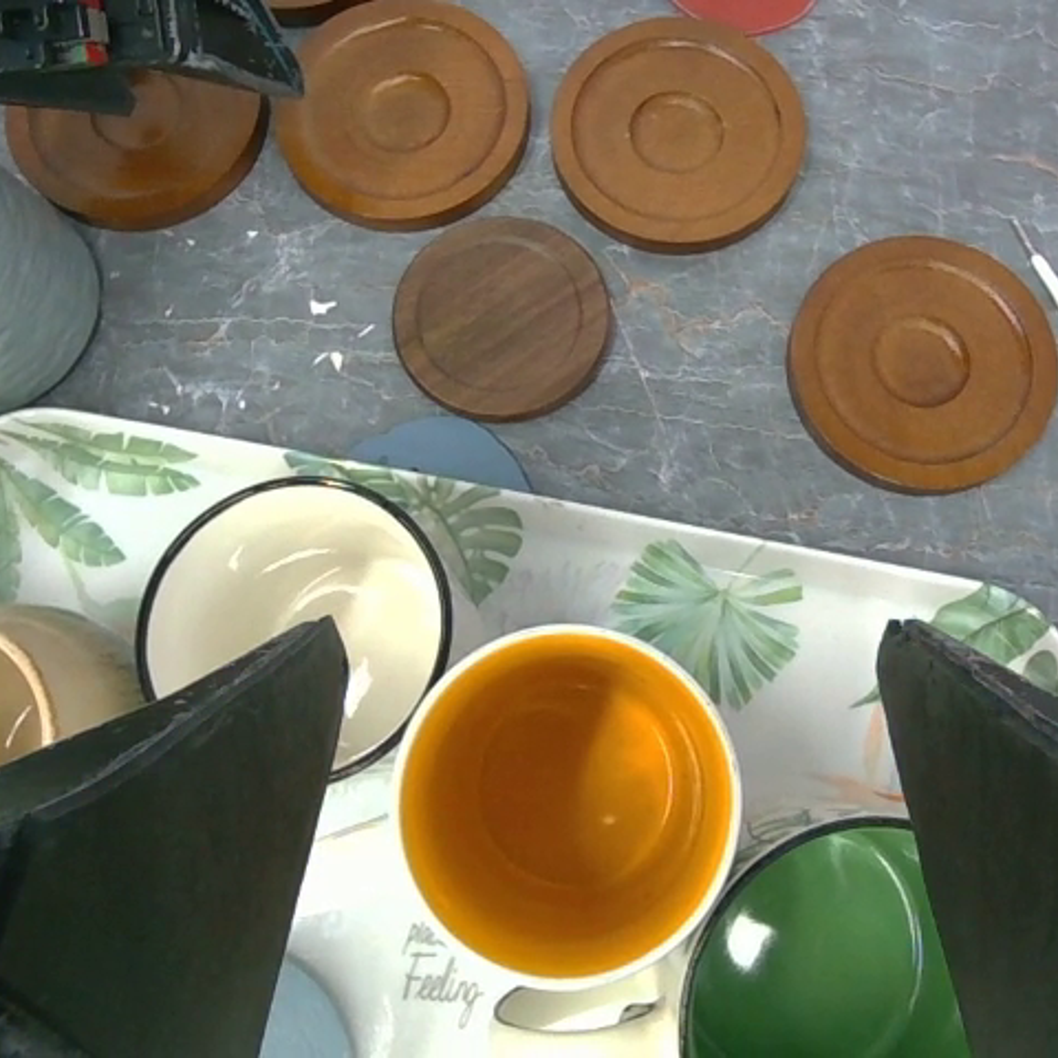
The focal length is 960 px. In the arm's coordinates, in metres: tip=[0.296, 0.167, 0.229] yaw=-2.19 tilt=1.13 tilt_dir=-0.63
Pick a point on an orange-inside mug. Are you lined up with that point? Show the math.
Orange-inside mug: at (567, 770)
Spot straight below the gripper: (609, 711)
Error right in the picture: about -0.015 m
Error up in the picture: about -0.020 m
Picture right, in the arm's axes = (cos(yaw), sin(yaw)) = (cos(-2.19), sin(-2.19)) = (-0.580, -0.814)
Picture up, in the arm's axes = (-sin(yaw), cos(yaw)) = (0.814, -0.580)
Move = error right * picture right + error up * picture up = -0.015 * (-0.580, -0.814) + (-0.020) * (0.814, -0.580) = (-0.008, 0.024) m
Target = tip + move = (0.296, 0.167) + (-0.008, 0.024) = (0.288, 0.191) m
Length of the move = sqrt((-0.008)^2 + 0.024^2) = 0.025 m
Lined up (within 0.02 m)? 0.025 >= 0.02, so no
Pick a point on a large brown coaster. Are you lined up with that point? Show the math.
Large brown coaster: at (503, 303)
Spot straight below the gripper: (609, 711)
Error right in the picture: about -0.044 m
Error up in the picture: about 0.167 m
Picture right, in the arm's axes = (cos(yaw), sin(yaw)) = (cos(-2.19), sin(-2.19)) = (-0.580, -0.814)
Picture up, in the arm's axes = (-sin(yaw), cos(yaw)) = (0.814, -0.580)
Move = error right * picture right + error up * picture up = -0.044 * (-0.580, -0.814) + 0.167 * (0.814, -0.580) = (0.161, -0.061) m
Target = tip + move = (0.296, 0.167) + (0.161, -0.061) = (0.457, 0.106) m
Length of the move = sqrt(0.161^2 + (-0.061)^2) = 0.172 m
Lined up (within 0.02 m)? 0.172 >= 0.02, so no
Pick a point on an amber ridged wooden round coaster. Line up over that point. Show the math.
Amber ridged wooden round coaster: at (918, 351)
Spot straight below the gripper: (609, 711)
Error right in the picture: about 0.127 m
Error up in the picture: about 0.146 m
Picture right, in the arm's axes = (cos(yaw), sin(yaw)) = (cos(-2.19), sin(-2.19)) = (-0.580, -0.814)
Picture up, in the arm's axes = (-sin(yaw), cos(yaw)) = (0.814, -0.580)
Move = error right * picture right + error up * picture up = 0.127 * (-0.580, -0.814) + 0.146 * (0.814, -0.580) = (0.045, -0.188) m
Target = tip + move = (0.296, 0.167) + (0.045, -0.188) = (0.341, -0.021) m
Length of the move = sqrt(0.045^2 + (-0.188)^2) = 0.193 m
Lined up before the move (within 0.02 m)? 0.193 >= 0.02, so no
